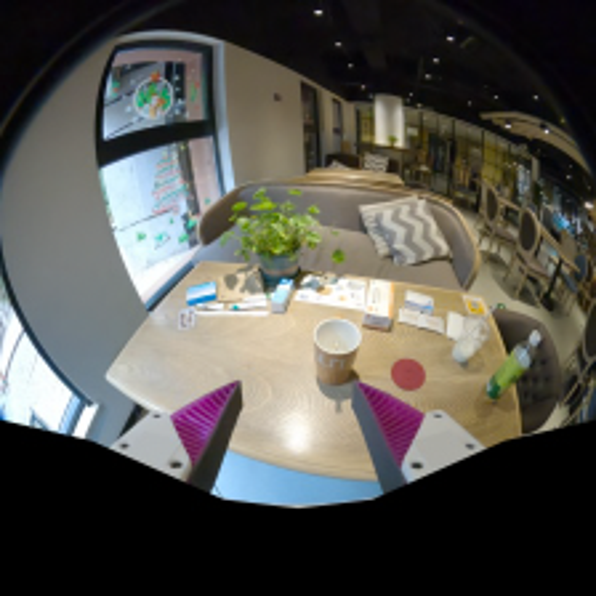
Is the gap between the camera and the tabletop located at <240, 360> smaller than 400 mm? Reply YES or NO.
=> NO
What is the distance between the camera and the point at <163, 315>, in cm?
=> 68.1 cm
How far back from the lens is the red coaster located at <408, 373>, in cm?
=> 48.6 cm
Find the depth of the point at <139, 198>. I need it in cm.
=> 105.6 cm
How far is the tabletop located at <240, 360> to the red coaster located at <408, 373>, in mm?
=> 407 mm
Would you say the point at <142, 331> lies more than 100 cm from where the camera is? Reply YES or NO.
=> NO
